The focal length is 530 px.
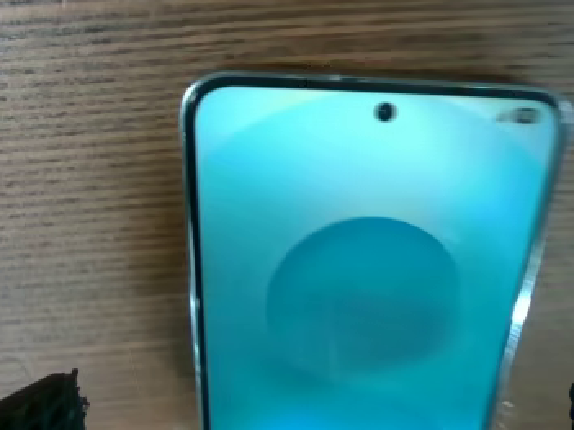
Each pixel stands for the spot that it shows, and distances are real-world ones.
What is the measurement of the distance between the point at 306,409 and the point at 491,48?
89 mm

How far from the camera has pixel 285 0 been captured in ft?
0.32

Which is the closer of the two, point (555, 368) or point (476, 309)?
point (476, 309)

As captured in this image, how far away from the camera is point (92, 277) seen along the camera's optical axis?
11.8 cm

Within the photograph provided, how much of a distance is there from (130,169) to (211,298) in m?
0.03

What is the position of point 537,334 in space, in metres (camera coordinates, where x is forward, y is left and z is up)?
(0.131, -0.065, -0.031)

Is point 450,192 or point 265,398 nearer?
point 450,192

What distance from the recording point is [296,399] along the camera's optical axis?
123mm

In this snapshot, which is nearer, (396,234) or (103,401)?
(396,234)

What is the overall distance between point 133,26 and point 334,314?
0.225 feet

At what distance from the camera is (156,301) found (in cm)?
12.1

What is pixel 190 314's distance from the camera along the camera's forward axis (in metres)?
0.12

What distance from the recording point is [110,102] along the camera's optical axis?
0.10 meters

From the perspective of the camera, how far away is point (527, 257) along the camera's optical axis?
0.363ft

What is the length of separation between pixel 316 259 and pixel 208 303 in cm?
2.5

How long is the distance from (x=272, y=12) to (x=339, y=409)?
0.09m

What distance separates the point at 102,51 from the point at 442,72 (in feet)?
0.21

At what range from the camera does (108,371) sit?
0.13m

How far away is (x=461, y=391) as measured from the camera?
124 mm

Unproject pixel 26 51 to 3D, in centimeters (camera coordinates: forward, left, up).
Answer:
(9.8, 4.6, 2.9)

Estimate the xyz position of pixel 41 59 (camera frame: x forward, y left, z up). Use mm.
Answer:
(99, 43, 28)
